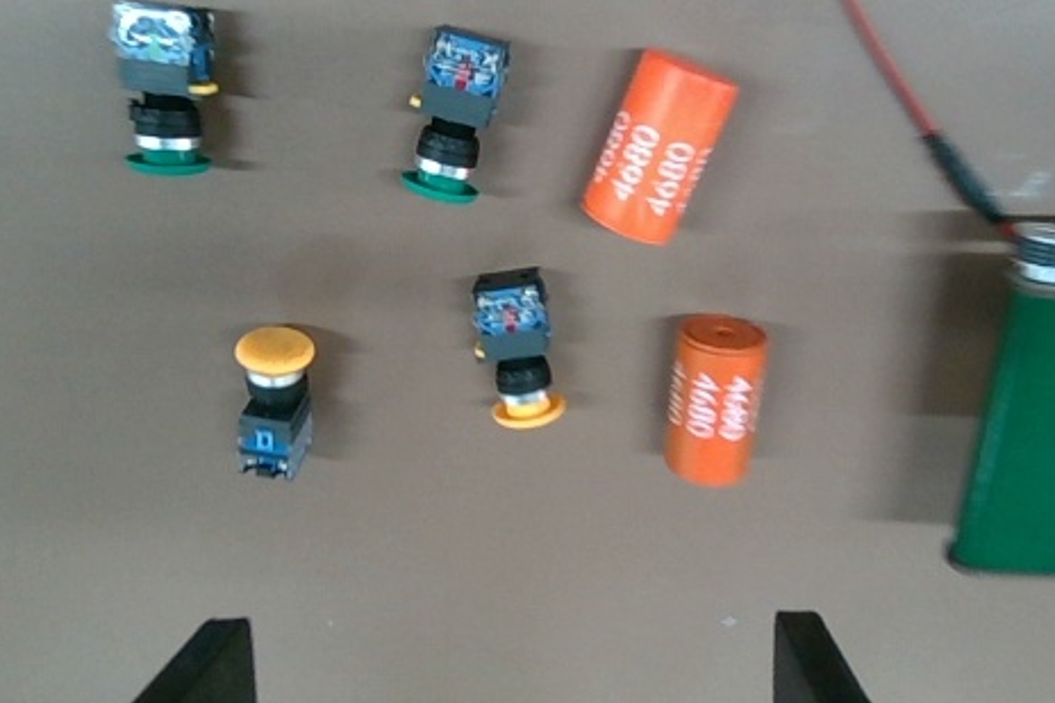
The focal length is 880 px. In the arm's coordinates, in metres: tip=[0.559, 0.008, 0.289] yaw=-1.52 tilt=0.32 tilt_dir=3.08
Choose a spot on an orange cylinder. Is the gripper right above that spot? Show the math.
Orange cylinder: pixel (676, 108)
Going straight down, the gripper lands at: (575, 181)
Offset right in the picture ≈ 0.046 m
Offset up in the picture ≈ 0.046 m
Picture right, in the arm's axes = (cos(yaw), sin(yaw)) = (cos(-1.52), sin(-1.52)) = (0.051, -0.999)
Picture up, in the arm's axes = (-sin(yaw), cos(yaw)) = (0.999, 0.051)
Move = offset right × picture right + offset up × picture up = 0.046 × (0.051, -0.999) + 0.046 × (0.999, 0.051) = (0.048, -0.044) m
Target = tip + move = (0.559, 0.008) + (0.048, -0.044) = (0.607, -0.036) m
Length of the move = √(0.048² + (-0.044)²) = 0.065 m
Lined up (within 0.02 m)? 0.065 ≥ 0.02, so no
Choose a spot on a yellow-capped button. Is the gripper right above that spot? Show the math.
Yellow-capped button: pixel (273, 349)
Going straight down, the gripper lands at: (575, 181)
Offset right in the picture ≈ -0.157 m
Offset up in the picture ≈ -0.080 m
Picture right, in the arm's axes = (cos(yaw), sin(yaw)) = (cos(-1.52), sin(-1.52)) = (0.051, -0.999)
Picture up, in the arm's axes = (-sin(yaw), cos(yaw)) = (0.999, 0.051)
Move = offset right × picture right + offset up × picture up = -0.157 × (0.051, -0.999) + (-0.080) × (0.999, 0.051) = (-0.088, 0.153) m
Target = tip + move = (0.559, 0.008) + (-0.088, 0.153) = (0.471, 0.161) m
Length of the move = √((-0.088)² + 0.153²) = 0.177 m
Lined up (within 0.02 m)? 0.177 ≥ 0.02, so no
